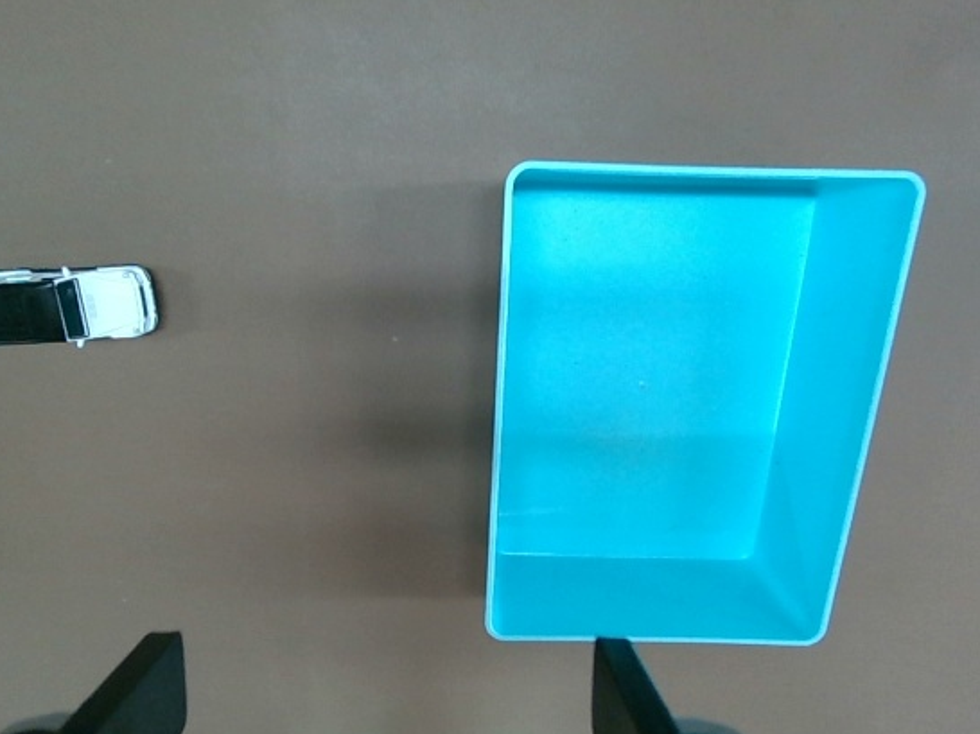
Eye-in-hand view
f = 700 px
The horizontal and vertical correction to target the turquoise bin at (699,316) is 206 mm to the right and 81 mm up.
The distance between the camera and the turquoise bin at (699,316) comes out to 519 mm.
